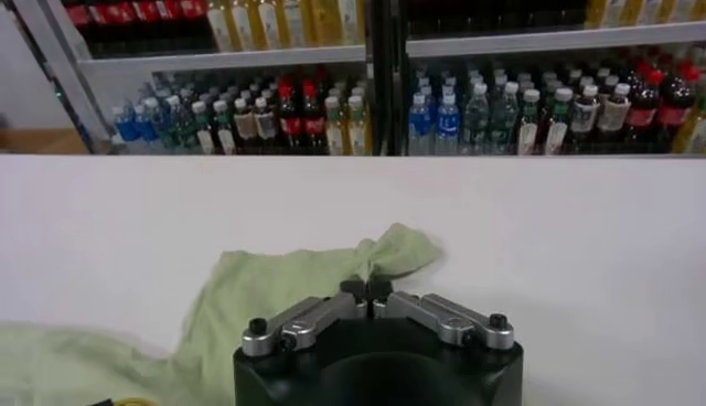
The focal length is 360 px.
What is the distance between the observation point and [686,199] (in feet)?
0.854

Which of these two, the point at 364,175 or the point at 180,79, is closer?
the point at 364,175

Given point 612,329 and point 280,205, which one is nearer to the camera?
point 612,329

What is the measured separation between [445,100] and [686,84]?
1.896ft

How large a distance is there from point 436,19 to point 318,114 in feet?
1.329

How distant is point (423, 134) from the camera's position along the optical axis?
1046 millimetres

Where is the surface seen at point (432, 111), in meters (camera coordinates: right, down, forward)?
(0.223, -0.280, 1.042)

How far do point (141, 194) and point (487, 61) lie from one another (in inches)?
42.67

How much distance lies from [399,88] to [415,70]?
266 millimetres

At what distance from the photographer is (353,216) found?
0.273m

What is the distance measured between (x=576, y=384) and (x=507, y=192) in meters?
0.147

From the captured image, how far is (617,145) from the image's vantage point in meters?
0.985

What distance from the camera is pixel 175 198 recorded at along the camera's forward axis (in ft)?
1.049

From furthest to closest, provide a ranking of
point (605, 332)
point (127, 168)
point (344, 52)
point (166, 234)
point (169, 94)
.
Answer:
1. point (169, 94)
2. point (344, 52)
3. point (127, 168)
4. point (166, 234)
5. point (605, 332)

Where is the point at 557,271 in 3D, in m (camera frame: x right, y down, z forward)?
(0.121, 0.037, 0.217)

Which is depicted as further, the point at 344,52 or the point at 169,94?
the point at 169,94

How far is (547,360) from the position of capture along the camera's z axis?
0.583ft

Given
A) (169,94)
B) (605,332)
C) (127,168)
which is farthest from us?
(169,94)

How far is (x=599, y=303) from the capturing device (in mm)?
199

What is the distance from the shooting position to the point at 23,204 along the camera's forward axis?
33.5 cm

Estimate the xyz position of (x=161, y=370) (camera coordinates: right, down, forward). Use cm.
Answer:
(-10.4, 8.6, 19.4)

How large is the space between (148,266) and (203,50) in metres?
0.954

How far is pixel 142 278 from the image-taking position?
246 millimetres
